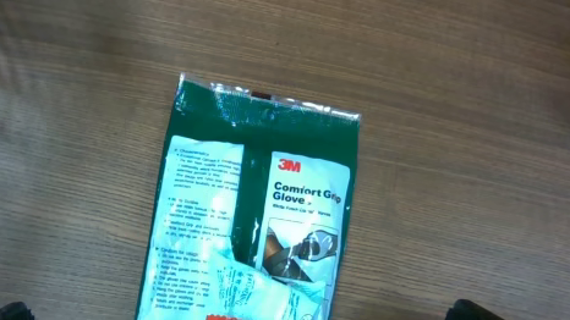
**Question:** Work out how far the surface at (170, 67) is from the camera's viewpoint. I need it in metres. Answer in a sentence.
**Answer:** From where the picture was taken, the surface at (170, 67) is about 0.289 metres away.

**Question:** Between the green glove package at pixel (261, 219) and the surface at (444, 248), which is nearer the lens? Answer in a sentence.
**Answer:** Comparing the surface at (444, 248) with the green glove package at pixel (261, 219), the nearer to the camera is the green glove package at pixel (261, 219).

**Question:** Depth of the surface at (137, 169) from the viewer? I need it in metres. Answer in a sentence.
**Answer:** The z-distance from the camera to the surface at (137, 169) is 0.267 metres.

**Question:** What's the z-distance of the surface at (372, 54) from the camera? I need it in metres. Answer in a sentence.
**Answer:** Looking through the camera, the surface at (372, 54) is about 0.332 metres away.

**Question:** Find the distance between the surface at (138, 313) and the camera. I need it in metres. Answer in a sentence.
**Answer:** The surface at (138, 313) has a depth from the camera of 0.238 metres.

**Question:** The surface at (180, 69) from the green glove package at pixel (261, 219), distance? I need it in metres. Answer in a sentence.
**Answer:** The distance from the surface at (180, 69) to the green glove package at pixel (261, 219) is 0.126 metres.

